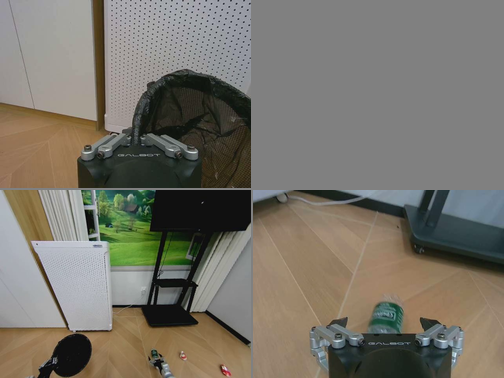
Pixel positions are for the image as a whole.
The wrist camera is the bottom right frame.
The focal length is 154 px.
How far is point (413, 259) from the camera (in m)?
0.55
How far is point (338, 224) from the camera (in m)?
0.65
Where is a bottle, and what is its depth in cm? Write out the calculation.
Position in the image: (387, 315)
Edges: (372, 314), (403, 314)
Size in the image = 403 − 372 = 31 px
True size ≈ 5.6 cm
Distance from the camera = focal length × true size ÷ size in the image = 154 × 5.6 ÷ 31 = 27.8 cm
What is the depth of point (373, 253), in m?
0.53
